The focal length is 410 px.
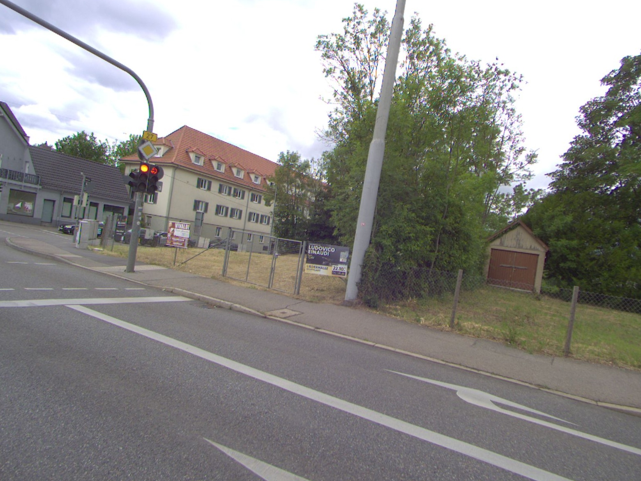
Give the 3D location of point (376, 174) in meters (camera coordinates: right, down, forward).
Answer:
(1.42, -1.61, 10.36)

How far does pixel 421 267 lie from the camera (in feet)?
43.3

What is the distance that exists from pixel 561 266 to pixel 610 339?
12.0 m

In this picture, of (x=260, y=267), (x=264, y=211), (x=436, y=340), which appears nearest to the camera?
(x=436, y=340)

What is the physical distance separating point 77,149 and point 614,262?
182ft

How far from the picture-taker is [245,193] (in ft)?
200

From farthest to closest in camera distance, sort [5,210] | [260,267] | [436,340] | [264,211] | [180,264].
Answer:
[264,211]
[5,210]
[260,267]
[180,264]
[436,340]

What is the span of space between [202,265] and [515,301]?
42.0 ft

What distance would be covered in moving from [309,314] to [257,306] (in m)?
1.22

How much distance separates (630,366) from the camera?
7.20 m

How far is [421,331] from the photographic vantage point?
854cm

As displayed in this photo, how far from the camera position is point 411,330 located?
848 cm

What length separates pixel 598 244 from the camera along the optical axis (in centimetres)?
2014

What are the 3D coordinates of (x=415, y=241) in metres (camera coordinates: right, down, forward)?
(2.69, 0.05, 11.44)

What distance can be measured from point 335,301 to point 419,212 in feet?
12.5

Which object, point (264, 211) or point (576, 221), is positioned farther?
point (264, 211)

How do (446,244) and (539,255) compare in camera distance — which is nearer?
(446,244)

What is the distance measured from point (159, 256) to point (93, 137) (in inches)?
1637

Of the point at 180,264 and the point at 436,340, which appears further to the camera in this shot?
the point at 180,264

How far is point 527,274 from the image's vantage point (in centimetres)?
2204

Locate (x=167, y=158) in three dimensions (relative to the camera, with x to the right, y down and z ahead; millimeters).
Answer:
(-18943, -9668, 50768)

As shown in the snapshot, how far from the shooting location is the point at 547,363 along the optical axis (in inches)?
277

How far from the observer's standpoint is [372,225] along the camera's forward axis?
1043 centimetres
